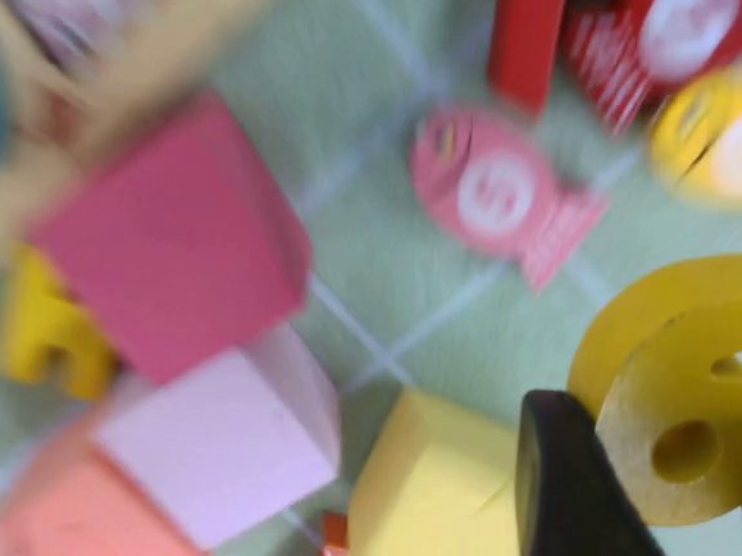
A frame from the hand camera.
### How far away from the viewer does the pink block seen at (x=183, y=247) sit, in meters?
0.152 m

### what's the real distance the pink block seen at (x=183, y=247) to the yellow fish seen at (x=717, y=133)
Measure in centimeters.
11.5 cm

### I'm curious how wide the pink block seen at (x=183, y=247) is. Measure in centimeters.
4.7 cm

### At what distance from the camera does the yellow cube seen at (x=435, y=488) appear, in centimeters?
17.7 cm

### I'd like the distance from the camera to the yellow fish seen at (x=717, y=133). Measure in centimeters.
17.0 cm

